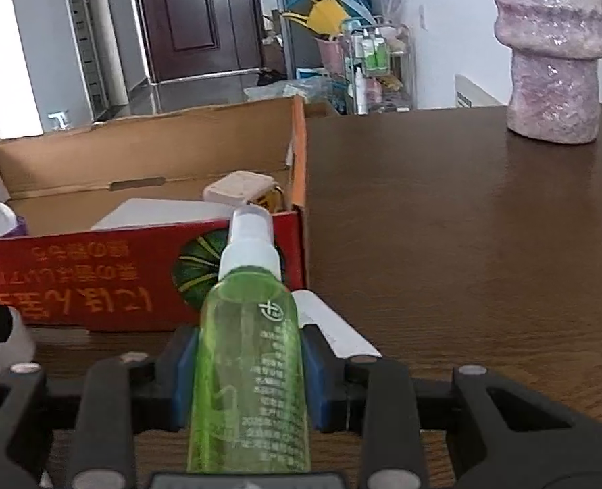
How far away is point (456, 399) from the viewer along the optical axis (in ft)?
0.288

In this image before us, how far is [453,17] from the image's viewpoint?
4.512ft

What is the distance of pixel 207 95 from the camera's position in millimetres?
4047

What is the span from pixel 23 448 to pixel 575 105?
53.6 centimetres

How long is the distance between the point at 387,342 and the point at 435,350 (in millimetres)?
26

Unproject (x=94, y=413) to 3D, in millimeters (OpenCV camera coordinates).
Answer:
(-32, 27, 72)

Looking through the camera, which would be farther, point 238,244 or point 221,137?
point 221,137

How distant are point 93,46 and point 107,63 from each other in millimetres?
247

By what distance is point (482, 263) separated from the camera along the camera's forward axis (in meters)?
0.317

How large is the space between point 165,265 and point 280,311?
13.4cm

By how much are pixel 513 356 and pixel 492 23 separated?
112.2 cm

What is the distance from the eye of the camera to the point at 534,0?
408 millimetres

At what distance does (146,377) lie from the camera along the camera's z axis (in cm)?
9.4

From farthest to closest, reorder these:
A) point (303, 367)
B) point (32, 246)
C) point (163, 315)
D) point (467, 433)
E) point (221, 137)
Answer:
point (221, 137) → point (163, 315) → point (32, 246) → point (303, 367) → point (467, 433)

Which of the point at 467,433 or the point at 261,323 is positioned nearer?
the point at 467,433

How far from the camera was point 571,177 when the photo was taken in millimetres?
410

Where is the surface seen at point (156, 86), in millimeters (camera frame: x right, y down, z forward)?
(-1390, -1532, 4584)

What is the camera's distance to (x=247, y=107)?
44.0 centimetres

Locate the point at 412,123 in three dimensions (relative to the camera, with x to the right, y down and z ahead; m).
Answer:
(0.132, -0.139, 0.567)

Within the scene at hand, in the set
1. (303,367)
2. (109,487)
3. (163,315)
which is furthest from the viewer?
(163,315)

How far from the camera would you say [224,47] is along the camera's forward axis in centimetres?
452.7

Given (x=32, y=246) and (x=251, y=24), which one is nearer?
(x=32, y=246)

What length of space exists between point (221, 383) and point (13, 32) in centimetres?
296.5
